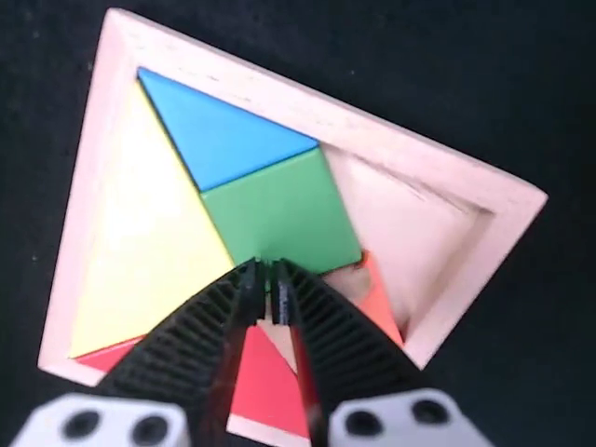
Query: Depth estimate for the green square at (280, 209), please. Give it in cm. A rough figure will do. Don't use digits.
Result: twelve centimetres
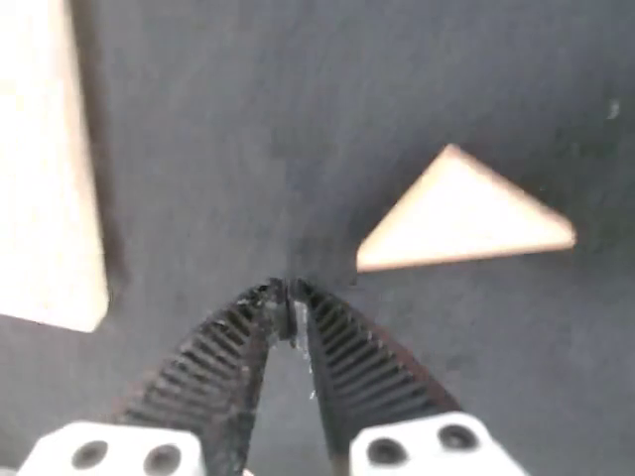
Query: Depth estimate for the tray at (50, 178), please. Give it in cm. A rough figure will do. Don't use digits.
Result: eleven centimetres
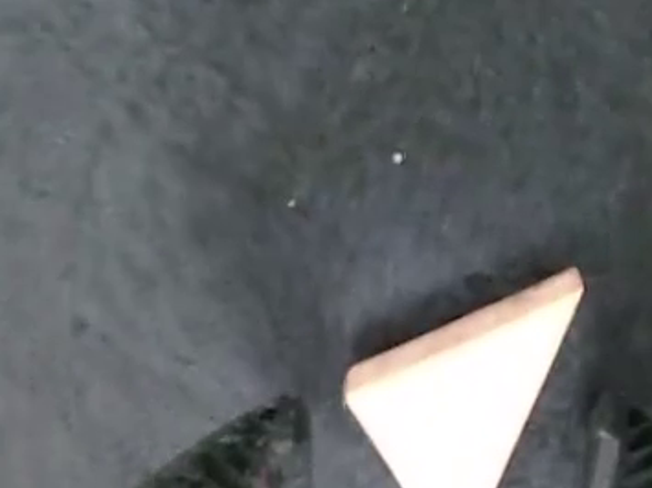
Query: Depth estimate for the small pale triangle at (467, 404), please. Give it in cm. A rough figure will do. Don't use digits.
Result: eleven centimetres
